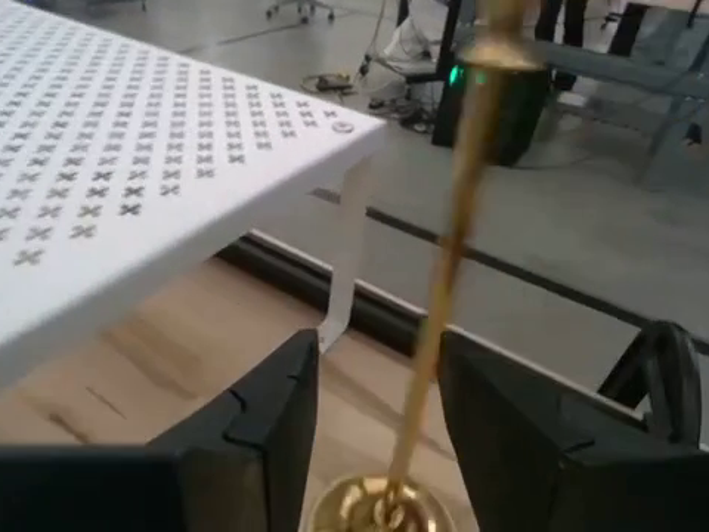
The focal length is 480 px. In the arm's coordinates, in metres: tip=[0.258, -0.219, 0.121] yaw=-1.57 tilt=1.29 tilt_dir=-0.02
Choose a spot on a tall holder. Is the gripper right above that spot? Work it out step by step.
Tall holder: at (374, 503)
Going straight down, the gripper lands at: (380, 357)
Gap right in the image: about 0.012 m
Gap up in the image: about 0.017 m (as if seen from straight overhead; perspective puts the point's pixel below the landing spot)
Image right, in the arm's axes = (cos(yaw), sin(yaw)) = (cos(-1.57), sin(-1.57)) = (0.001, -1.000)
Image up, in the arm's axes = (-sin(yaw), cos(yaw)) = (1.000, 0.001)
Move = gap right * image right + gap up * image up = 0.012 * (0.001, -1.000) + 0.017 * (1.000, 0.001) = (0.017, -0.012) m
Target = tip + move = (0.258, -0.219) + (0.017, -0.012) = (0.275, -0.231) m
Distance to move = sqrt(0.017^2 + (-0.012)^2) = 0.021 m
Lined up (within 0.02 m)? 0.021 >= 0.02, so no
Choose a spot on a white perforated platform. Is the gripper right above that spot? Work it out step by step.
White perforated platform: at (76, 157)
Going straight down, the gripper lands at: (380, 357)
Gap right in the image: about -0.104 m
Gap up in the image: about 0.085 m
Image right, in the arm's axes = (cos(yaw), sin(yaw)) = (cos(-1.57), sin(-1.57)) = (0.001, -1.000)
Image up, in the arm's axes = (-sin(yaw), cos(yaw)) = (1.000, 0.001)
Move = gap right * image right + gap up * image up = -0.104 * (0.001, -1.000) + 0.085 * (1.000, 0.001) = (0.085, 0.104) m
Target = tip + move = (0.258, -0.219) + (0.085, 0.104) = (0.343, -0.115) m
Distance to move = sqrt(0.085^2 + 0.104^2) = 0.134 m
Lined up (within 0.02 m)? 0.134 >= 0.02, so no
